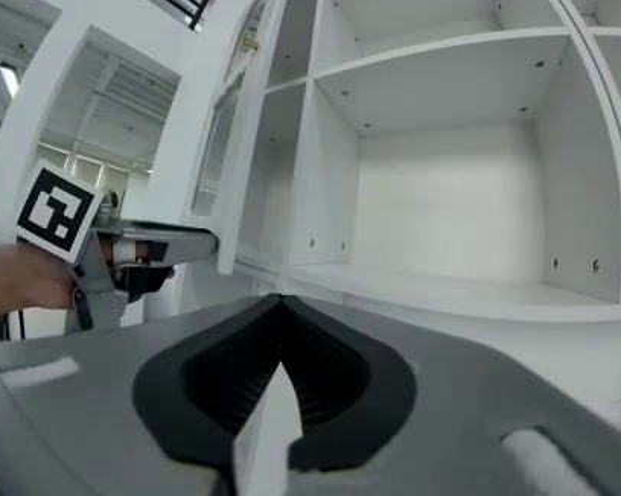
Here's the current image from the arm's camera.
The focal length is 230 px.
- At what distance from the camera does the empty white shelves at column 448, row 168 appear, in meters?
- 0.41 m
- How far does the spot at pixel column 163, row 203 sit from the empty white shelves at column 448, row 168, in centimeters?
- 120 cm
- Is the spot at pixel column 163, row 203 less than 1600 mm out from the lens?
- Yes
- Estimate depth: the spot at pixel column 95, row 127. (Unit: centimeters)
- 208 cm
